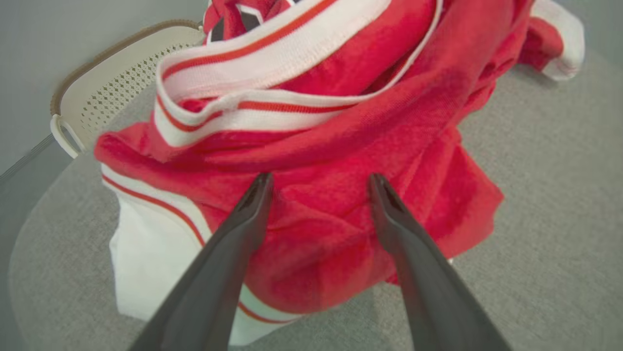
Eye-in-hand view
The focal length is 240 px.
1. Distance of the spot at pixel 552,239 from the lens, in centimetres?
Depth: 13.7 centimetres.
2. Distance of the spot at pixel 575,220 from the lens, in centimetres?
Depth: 14.2 centimetres.
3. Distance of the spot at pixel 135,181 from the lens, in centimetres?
Depth: 10.0 centimetres.
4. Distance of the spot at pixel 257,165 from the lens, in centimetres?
Depth: 10.1 centimetres.
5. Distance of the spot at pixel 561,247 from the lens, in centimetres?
Depth: 13.6 centimetres.
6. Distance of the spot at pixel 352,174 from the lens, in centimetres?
Depth: 10.5 centimetres.
